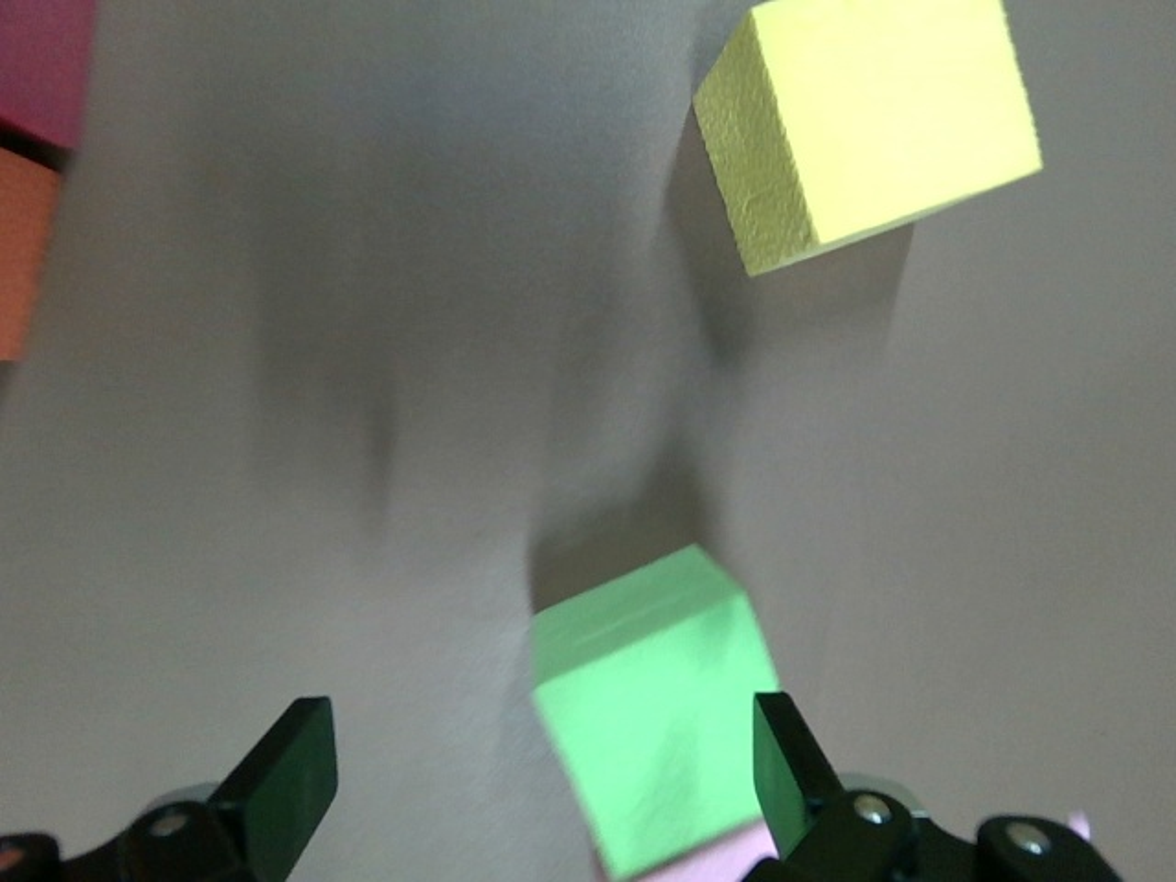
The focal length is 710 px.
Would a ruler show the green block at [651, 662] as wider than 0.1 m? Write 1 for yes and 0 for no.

0

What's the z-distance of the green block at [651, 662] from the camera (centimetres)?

~18.4 cm.

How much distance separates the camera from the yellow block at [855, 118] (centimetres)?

~17.5 cm.

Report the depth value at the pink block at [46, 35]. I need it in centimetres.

~19.5 cm.

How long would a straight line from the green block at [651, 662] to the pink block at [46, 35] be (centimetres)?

~23.7 cm.

